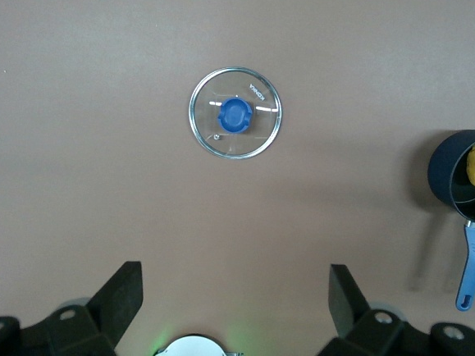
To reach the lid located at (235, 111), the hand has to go left.
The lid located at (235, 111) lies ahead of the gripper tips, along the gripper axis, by 39 cm.
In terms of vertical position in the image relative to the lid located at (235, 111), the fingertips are further down.
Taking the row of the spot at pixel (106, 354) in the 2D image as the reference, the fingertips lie above it.
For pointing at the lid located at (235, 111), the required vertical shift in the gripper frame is up.
